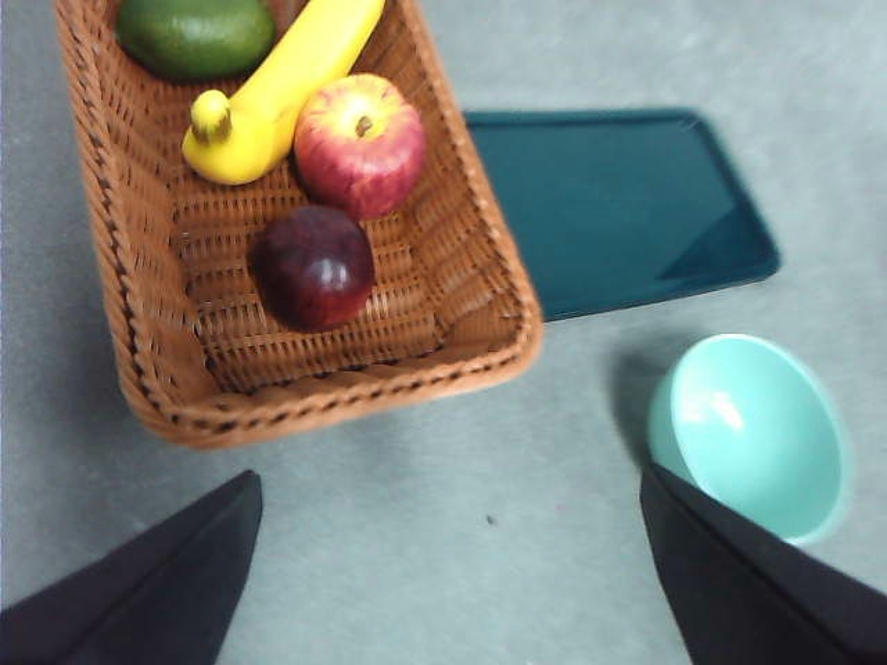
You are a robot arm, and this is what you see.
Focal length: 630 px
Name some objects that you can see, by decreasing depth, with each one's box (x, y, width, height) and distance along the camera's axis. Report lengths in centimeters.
dark green tray: [466, 109, 314, 211]; 45.8 cm
mint green cup: [649, 334, 202, 210]; 42.7 cm
brown wicker basket: [55, 0, 487, 449]; 35.9 cm
green avocado: [115, 0, 161, 82]; 33.7 cm
red apple: [294, 73, 131, 147]; 31.8 cm
yellow banana: [182, 0, 202, 184]; 30.2 cm
red apple: [248, 205, 126, 127]; 28.8 cm

